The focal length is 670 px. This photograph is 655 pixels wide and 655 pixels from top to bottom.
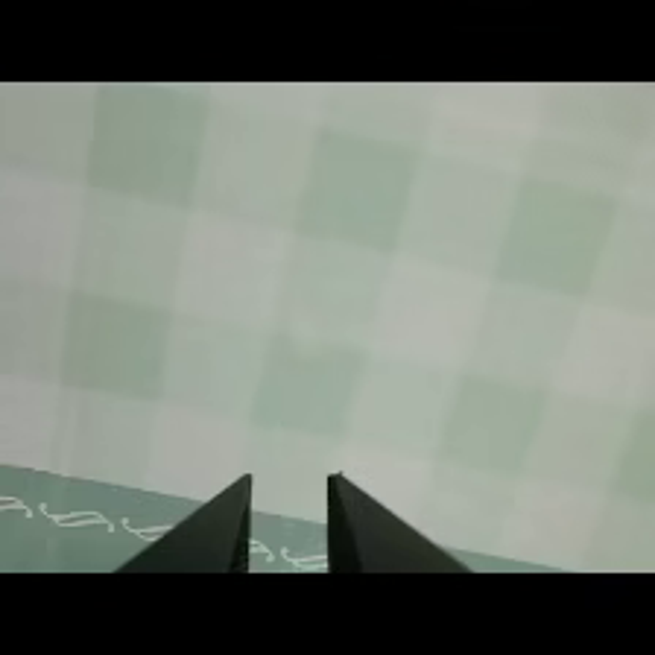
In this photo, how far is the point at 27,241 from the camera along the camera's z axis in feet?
0.845

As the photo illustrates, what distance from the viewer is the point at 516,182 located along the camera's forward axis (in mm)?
257

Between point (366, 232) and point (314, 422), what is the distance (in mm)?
82

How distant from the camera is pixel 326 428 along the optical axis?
28.4 centimetres

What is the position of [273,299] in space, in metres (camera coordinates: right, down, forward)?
(-0.004, -0.026, 0.268)

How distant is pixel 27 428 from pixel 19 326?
0.044m

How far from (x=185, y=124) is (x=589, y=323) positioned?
17.8 centimetres

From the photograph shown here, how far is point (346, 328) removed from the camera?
27.3cm

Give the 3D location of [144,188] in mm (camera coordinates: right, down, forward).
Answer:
(-53, -67, 253)

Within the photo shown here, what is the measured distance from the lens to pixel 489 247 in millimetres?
264

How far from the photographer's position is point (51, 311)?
0.874 feet

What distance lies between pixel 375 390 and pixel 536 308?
0.073 m

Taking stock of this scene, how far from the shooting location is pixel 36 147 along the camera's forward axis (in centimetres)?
24.7

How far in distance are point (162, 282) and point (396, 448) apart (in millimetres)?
120

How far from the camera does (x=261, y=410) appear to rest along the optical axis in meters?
0.282

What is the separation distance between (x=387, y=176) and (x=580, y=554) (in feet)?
0.621

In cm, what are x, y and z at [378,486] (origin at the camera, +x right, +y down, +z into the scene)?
(4.1, 5.3, 29.2)

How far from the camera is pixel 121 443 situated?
284 mm
